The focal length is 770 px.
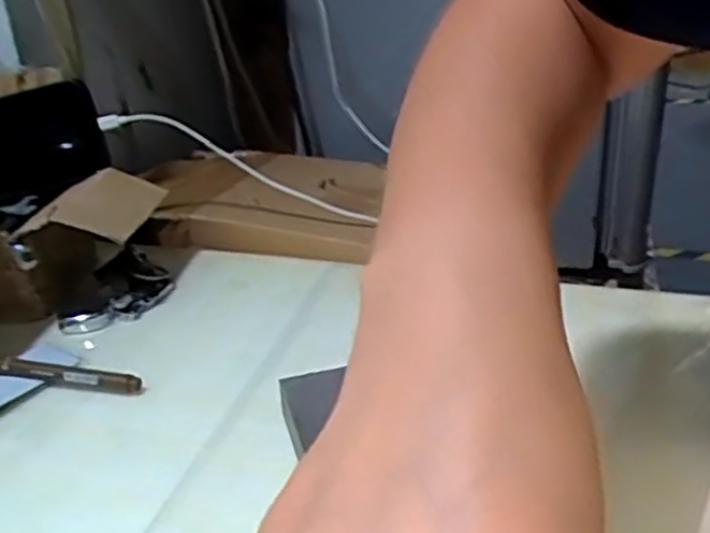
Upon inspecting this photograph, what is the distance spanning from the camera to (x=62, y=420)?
0.454 meters

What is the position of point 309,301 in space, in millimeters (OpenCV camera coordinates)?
(-32, 25, 556)

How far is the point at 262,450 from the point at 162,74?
2.226 feet

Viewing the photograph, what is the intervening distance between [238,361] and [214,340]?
2.9 cm

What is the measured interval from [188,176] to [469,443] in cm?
64.0

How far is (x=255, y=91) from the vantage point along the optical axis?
104.7 centimetres

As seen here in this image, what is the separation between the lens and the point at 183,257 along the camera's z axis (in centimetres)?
65.4

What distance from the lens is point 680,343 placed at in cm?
48.6

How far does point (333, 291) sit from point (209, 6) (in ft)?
1.485

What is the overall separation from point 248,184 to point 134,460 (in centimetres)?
32.8

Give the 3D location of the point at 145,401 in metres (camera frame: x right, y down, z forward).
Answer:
(-0.126, 0.081, 0.464)

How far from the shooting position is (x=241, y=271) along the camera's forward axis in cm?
61.3

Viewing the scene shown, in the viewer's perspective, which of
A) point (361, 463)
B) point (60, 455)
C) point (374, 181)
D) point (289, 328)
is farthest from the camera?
point (374, 181)

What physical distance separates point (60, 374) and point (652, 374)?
36.0 cm

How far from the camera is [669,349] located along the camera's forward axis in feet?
1.583

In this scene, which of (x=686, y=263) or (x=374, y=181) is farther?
(x=686, y=263)

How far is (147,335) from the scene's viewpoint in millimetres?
524

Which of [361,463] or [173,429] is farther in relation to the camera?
[173,429]

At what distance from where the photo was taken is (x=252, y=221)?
2.162 ft

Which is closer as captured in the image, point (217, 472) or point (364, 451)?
point (364, 451)

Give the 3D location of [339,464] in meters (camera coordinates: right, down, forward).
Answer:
(-0.003, 0.042, 0.165)

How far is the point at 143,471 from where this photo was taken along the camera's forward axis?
41.2 centimetres

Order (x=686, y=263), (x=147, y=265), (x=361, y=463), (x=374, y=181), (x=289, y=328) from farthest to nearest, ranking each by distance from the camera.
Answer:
(x=686, y=263) → (x=374, y=181) → (x=147, y=265) → (x=289, y=328) → (x=361, y=463)
